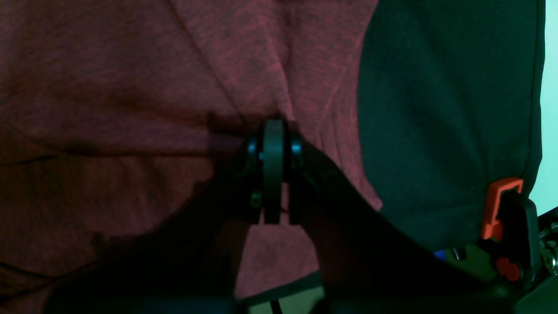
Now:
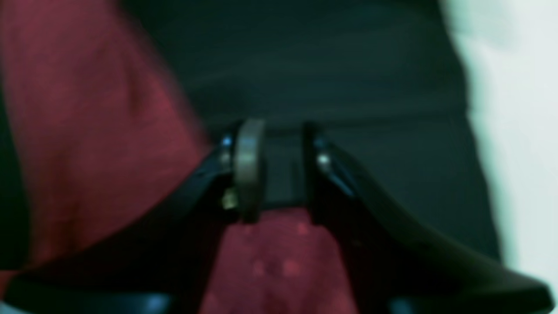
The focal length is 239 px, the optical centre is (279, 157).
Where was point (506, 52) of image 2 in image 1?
out of view
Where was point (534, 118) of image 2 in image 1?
out of view
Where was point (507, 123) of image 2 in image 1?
out of view
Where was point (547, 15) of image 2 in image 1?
out of view
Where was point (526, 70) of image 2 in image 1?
out of view
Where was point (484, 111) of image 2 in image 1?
out of view
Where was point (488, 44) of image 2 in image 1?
out of view
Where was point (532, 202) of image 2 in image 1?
out of view
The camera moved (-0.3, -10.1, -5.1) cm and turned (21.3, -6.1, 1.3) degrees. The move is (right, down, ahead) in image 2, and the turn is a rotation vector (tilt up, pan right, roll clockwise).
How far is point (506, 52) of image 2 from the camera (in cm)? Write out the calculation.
In image 1: out of view, so can't triangulate
Estimated depth ≈ 23.3 cm
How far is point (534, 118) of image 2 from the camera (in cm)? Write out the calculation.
In image 1: out of view, so can't triangulate
Estimated depth ≈ 23.1 cm
